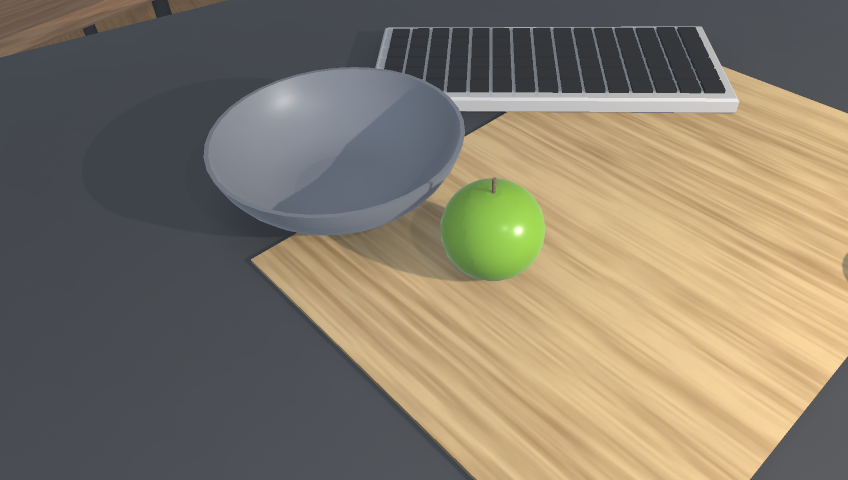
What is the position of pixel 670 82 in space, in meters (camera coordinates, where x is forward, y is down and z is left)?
(0.547, -0.130, -0.203)

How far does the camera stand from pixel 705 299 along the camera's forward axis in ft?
1.309

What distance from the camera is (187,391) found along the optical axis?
0.370 m

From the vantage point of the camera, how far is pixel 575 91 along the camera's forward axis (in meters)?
0.546

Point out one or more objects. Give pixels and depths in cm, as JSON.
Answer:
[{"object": "bowl", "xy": [335, 149], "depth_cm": 51.8}]

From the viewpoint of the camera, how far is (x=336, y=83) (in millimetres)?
522

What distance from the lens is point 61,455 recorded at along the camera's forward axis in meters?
0.344

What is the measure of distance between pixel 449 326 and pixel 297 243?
126 mm

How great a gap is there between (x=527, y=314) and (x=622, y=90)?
243mm

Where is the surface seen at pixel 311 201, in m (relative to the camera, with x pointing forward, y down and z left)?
(0.474, -0.028, 0.080)

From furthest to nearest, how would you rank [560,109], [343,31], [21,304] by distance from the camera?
1. [343,31]
2. [560,109]
3. [21,304]

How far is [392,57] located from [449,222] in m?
0.259

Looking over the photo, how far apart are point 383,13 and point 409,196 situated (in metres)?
0.375

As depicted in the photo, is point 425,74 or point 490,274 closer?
point 490,274

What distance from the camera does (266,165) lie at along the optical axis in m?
0.494

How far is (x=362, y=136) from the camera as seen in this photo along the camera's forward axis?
0.522 metres

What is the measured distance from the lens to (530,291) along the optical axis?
409mm

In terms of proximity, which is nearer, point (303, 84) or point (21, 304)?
point (21, 304)
